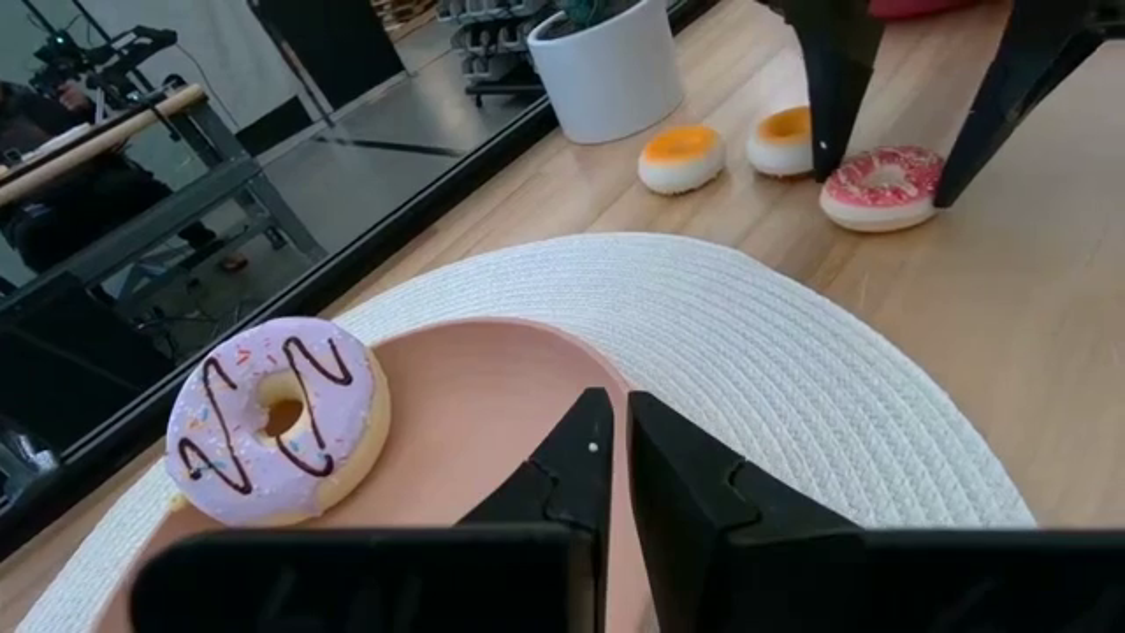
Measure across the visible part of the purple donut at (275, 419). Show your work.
Physical span ≈ 8.1 cm
Edges: (169, 422), (387, 422)
Span in pixels = 387 - 169 = 218 px
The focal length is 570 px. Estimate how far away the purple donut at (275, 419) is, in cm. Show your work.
Depth = focal length × physical span / span in pixels = 570 × 8.1 / 218 = 21.2 cm
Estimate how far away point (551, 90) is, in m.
0.398
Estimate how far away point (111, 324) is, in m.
1.726
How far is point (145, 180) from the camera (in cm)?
208.0
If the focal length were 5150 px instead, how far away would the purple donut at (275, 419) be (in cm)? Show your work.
Depth = focal length × physical span / span in pixels = 5150 × 8.1 / 218 = 191.4 cm
